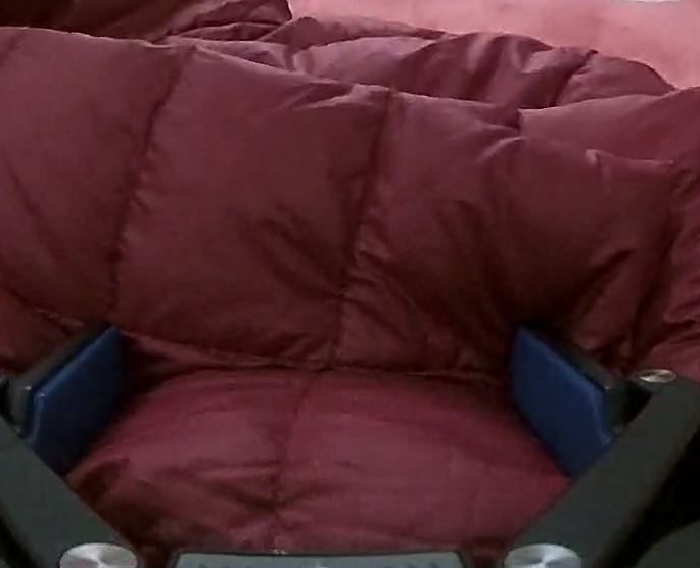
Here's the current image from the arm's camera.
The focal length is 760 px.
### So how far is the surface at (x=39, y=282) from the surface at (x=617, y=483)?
0.109 metres

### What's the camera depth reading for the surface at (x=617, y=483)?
0.074 metres

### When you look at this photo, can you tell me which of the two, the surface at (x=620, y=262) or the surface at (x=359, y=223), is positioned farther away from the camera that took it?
the surface at (x=359, y=223)

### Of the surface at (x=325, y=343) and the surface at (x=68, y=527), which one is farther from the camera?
the surface at (x=325, y=343)

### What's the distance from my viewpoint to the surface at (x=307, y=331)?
0.145 metres

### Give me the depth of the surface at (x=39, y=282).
0.138 metres

